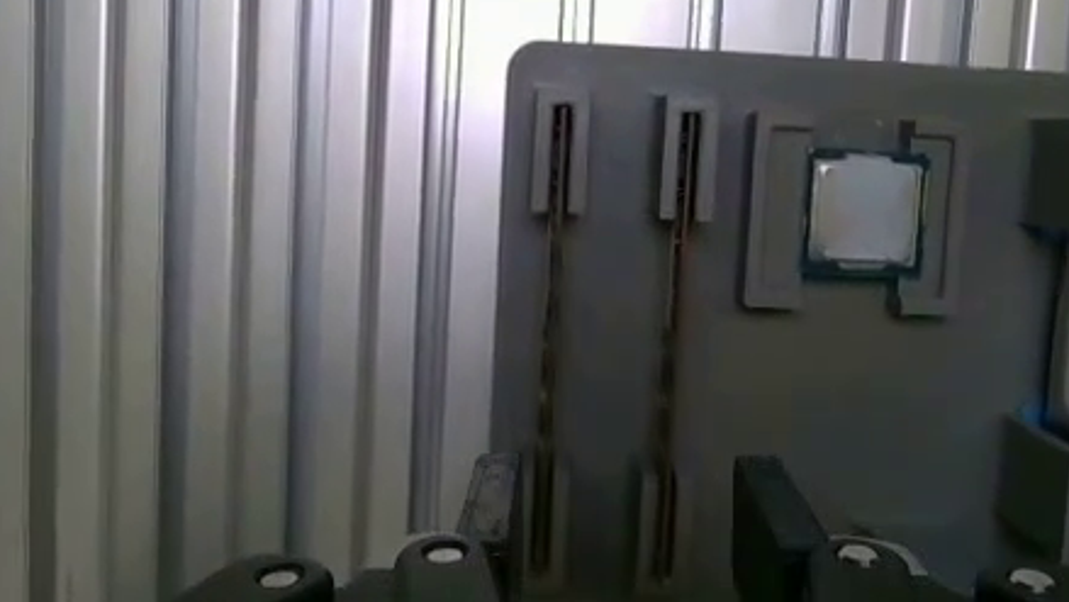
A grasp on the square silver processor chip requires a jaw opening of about 0.033 metres.
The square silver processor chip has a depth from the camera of 0.279 metres.
